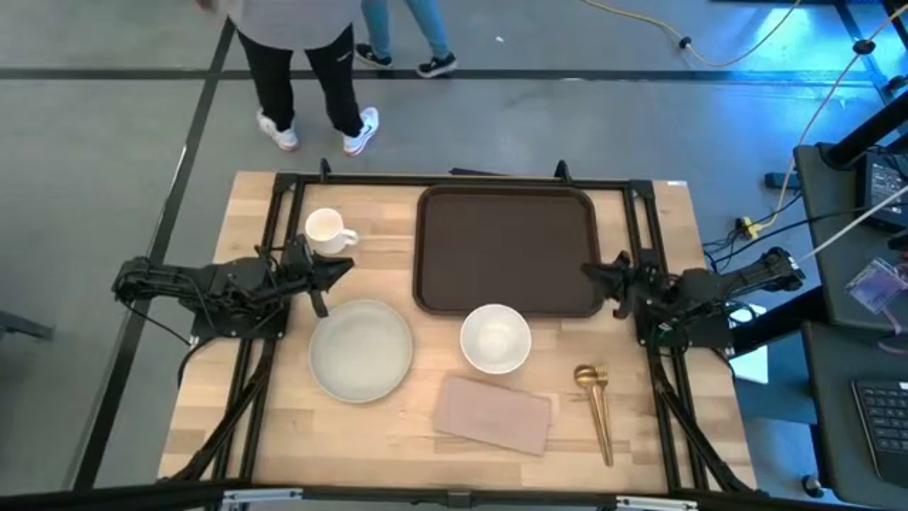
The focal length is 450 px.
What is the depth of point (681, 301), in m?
0.802
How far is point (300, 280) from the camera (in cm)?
85.6
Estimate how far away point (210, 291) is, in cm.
84.0
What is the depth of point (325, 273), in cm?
88.0
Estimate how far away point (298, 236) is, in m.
0.918
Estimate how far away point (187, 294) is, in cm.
92.5
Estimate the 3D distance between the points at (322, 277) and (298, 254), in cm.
6.5
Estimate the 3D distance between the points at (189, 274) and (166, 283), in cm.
4.4
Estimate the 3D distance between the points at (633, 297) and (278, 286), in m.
0.648
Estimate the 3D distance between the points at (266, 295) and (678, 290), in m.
0.757
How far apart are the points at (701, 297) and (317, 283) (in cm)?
69.1
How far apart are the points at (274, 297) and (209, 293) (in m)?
0.115
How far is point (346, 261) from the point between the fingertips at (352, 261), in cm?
1.1
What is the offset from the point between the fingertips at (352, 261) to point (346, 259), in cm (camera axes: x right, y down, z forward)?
-1.0, -0.6, -0.5
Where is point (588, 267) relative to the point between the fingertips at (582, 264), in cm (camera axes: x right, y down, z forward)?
0.7, 0.5, -1.3
